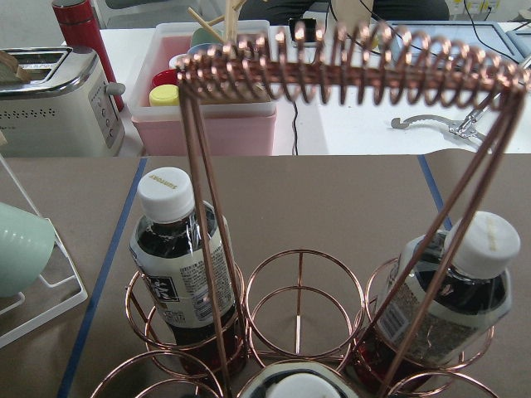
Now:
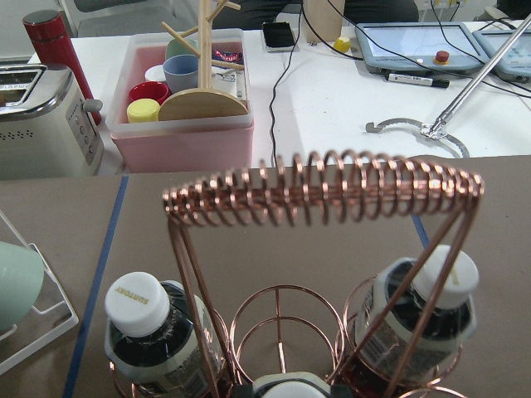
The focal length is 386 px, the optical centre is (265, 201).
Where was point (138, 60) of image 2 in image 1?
[164, 48]
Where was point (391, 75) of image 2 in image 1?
hidden
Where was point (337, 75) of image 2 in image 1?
hidden
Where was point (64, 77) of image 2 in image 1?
[89, 59]
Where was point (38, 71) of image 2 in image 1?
[64, 53]
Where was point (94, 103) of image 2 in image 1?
[117, 86]
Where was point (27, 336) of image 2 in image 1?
[36, 309]
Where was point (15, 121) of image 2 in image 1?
[38, 98]
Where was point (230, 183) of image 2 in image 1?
moved
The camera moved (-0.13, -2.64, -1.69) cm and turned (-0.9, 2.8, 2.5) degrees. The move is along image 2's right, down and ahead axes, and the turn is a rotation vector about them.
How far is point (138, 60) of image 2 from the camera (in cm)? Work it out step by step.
In image 1: (164, 48)
Lens distortion: small
Corrected for the turn = (164, 48) rotated by (0.9, -2.8, -2.5) degrees = (136, 44)
Shift in y = 44 − 60 = -16 px
Pixels from centre = 44 − 201 = -157 px
Depth = (focal length × move down − pixels from centre × move ahead) / shift = (386 × (-2.64) − (-157) × (-1.69)) / (-16) = (-1019.04 − 265.33) / (-16) = -1284.37 / (-16) = 80.3 cm
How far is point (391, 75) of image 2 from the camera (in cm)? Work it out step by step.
In image 1: hidden, so can't triangulate
Depth ≈ 90.8 cm
